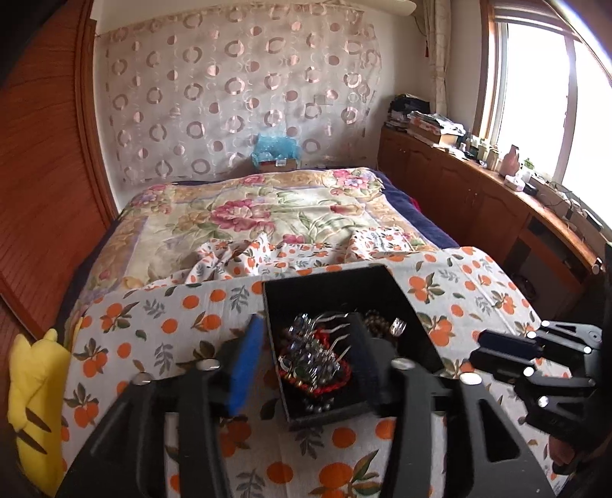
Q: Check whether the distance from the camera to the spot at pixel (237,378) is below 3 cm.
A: No.
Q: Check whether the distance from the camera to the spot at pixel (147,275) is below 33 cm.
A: No.
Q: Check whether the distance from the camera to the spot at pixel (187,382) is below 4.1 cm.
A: No.
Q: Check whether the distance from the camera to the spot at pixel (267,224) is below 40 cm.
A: No.
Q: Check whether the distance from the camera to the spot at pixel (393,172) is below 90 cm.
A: No.
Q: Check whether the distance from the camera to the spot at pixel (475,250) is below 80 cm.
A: Yes.
